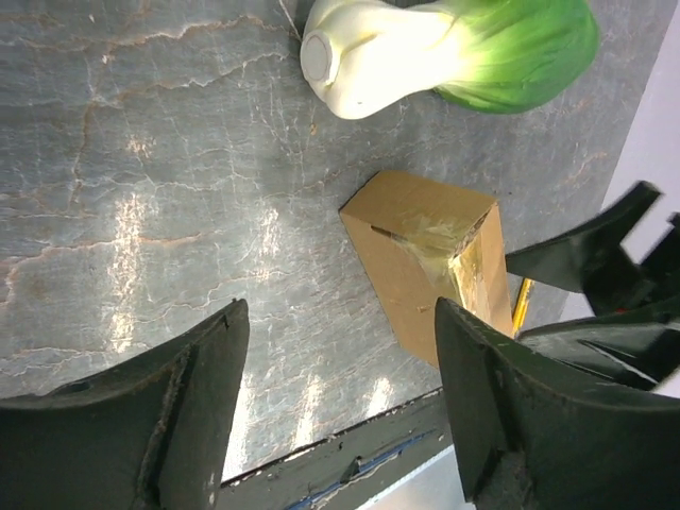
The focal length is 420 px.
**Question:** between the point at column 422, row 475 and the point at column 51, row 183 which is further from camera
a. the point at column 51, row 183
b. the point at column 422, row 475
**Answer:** b. the point at column 422, row 475

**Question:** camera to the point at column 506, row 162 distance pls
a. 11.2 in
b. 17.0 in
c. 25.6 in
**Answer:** b. 17.0 in

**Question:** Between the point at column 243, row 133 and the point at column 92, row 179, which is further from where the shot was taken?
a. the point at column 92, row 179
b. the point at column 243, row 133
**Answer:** b. the point at column 243, row 133

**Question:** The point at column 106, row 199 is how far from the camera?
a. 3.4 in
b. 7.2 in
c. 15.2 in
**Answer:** b. 7.2 in

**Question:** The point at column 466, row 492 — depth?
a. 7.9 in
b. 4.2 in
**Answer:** b. 4.2 in

